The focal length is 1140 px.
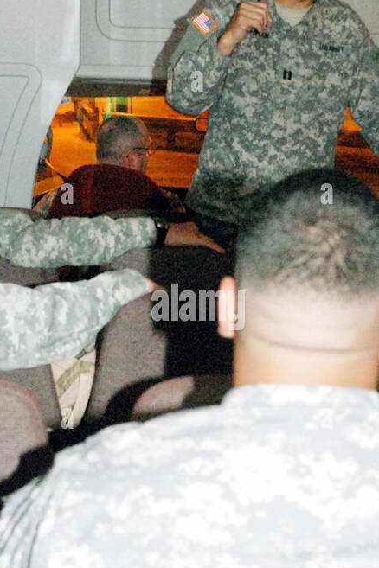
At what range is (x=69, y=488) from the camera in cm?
125

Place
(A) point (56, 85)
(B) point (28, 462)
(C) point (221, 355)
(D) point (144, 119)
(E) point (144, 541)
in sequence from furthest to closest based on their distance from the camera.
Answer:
(D) point (144, 119)
(A) point (56, 85)
(C) point (221, 355)
(B) point (28, 462)
(E) point (144, 541)

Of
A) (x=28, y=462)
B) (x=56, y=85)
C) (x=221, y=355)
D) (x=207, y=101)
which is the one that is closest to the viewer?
(x=28, y=462)

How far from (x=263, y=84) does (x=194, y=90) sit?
1.12ft

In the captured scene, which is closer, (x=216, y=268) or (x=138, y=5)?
(x=216, y=268)

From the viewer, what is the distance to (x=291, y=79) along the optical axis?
386cm

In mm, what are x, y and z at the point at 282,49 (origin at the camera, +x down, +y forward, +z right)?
(-782, 3841, 311)

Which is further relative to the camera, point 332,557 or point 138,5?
point 138,5

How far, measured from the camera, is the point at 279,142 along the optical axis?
12.7 feet

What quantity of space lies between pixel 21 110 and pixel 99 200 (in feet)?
4.14

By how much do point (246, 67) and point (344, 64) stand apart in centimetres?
34

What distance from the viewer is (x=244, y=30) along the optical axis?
11.3 feet

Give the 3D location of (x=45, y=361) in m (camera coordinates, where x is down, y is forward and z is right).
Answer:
(0.21, 3.03, -0.39)

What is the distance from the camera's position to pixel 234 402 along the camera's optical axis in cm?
131

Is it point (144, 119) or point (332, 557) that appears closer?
point (332, 557)

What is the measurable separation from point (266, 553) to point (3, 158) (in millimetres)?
4894

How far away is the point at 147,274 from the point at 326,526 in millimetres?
1946

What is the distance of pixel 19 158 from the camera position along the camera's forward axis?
19.4 ft

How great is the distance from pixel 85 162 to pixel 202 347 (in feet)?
22.6

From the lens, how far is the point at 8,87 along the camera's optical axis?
587 centimetres

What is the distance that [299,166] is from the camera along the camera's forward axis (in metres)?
3.91

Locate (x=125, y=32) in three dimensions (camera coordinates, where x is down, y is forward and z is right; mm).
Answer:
(-1361, 6241, -349)

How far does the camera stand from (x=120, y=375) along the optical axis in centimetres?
287
